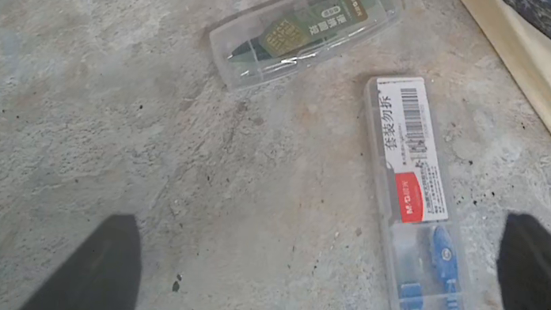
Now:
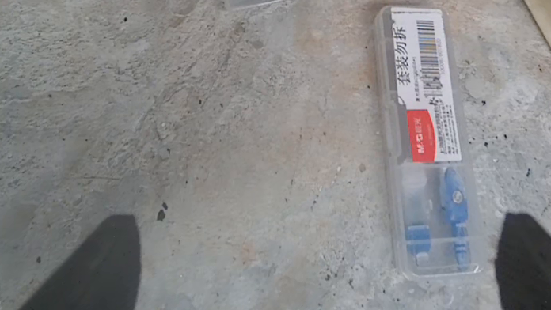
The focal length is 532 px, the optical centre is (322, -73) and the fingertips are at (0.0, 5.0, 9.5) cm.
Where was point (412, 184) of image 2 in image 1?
[402, 244]
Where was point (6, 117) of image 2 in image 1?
[39, 203]
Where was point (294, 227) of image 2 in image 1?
[296, 292]
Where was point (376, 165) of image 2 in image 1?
[371, 229]
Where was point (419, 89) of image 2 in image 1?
[406, 153]
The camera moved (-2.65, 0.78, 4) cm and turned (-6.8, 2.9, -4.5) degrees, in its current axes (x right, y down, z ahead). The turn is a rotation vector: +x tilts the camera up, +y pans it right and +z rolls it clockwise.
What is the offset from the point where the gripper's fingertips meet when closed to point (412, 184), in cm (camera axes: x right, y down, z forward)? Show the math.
In image 1: (402, 244)
Lens distortion: small
Without the rotation = (402, 244) rotated by (6.8, -2.9, 4.5) degrees = (350, 166)
Disparity in x = 350 - 412 = -62 px
Pixels from centre = 350 - 322 = 28 px
Depth = (focal length · move right - pixels from centre · move ahead) / disparity = (532 · (-2.65) - 28 · 4) / (-62) = (-1409.8 - 112) / (-62) = -1521.8 / (-62) = 24.5 cm
Right of the camera ≈ 4.1 cm
Down from the camera ≈ 11.1 cm
From the fingertips = (right, down, depth) - fingertips = (4.1, 11.1, 24.5) - (0.0, 5.0, 9.5) = (4.1, 6.1, 15.0) cm
Between the fingers? no
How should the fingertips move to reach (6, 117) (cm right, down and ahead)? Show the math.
In image 1: (39, 203)
Lens distortion: small
Without the rotation = (39, 203) rotated by (6.8, -2.9, 4.5) degrees = (1, 111)
Disparity in y = 111 - 117 = -6 px, too small to triangulate
Estimated depth ≈ 25.3 cm
Right of the camera ≈ -15.0 cm
Down from the camera ≈ 8.4 cm
From the fingertips = (right, down, depth) - fingertips = (-15.0, 8.4, 25.3) - (0.0, 5.0, 9.5) = (-15.0, 3.4, 15.8) cm
Between the fingers? no
